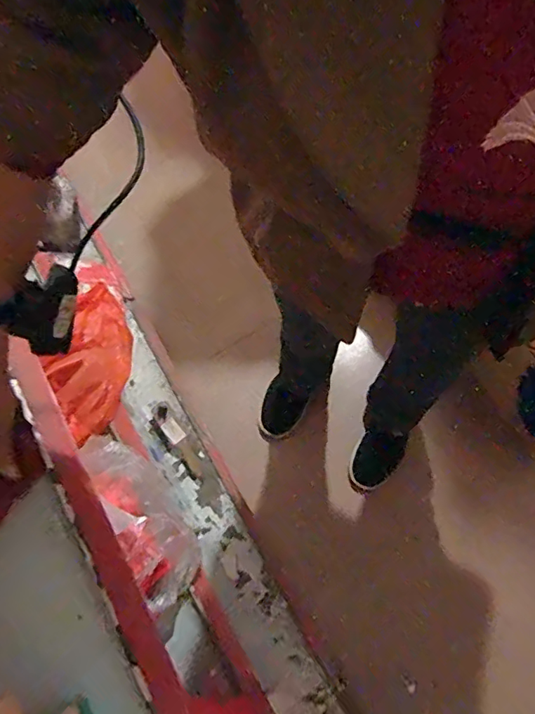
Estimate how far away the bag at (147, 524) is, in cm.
70.9
